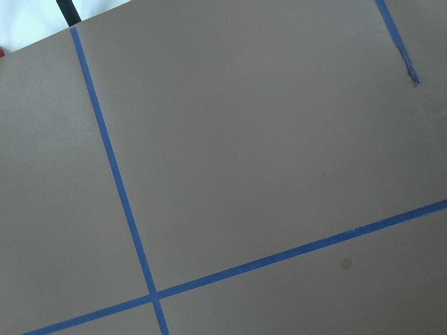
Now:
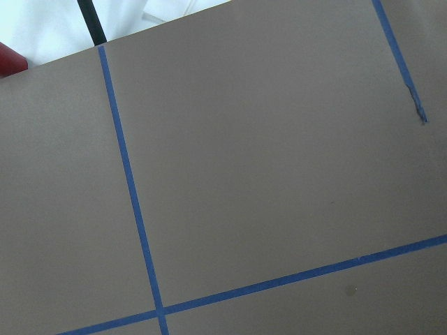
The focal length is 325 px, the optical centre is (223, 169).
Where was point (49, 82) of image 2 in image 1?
[23, 69]
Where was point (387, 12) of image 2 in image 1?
out of view
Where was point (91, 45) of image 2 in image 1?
[65, 27]
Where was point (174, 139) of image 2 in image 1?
[156, 120]
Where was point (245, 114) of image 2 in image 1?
[228, 89]
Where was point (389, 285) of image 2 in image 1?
[386, 256]
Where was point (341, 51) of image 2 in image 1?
[326, 14]
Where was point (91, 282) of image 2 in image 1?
[82, 271]
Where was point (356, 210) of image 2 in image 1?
[348, 181]
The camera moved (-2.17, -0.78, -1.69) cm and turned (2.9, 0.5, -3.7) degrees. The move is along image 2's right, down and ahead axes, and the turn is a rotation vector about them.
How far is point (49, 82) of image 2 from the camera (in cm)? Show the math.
Same point in image 1: (23, 69)
Lens distortion: small
Without the rotation = (23, 69) rotated by (-2.9, -0.5, 3.7) degrees = (28, 74)
Parallax in x = 28 - 49 = -21 px
Pixels from centre = 28 - 223 = -195 px
Depth = (focal length × move right - pixels from centre × move ahead) / parallax = (325 × (-2.17) - (-195) × (-1.69)) / (-21) = (-705.25 - 329.55) / (-21) = -1034.8 / (-21) = 49.3 cm
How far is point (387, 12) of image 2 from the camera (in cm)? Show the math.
Same point in image 1: out of view, so can't triangulate
Depth by eye ≈ 44.9 cm
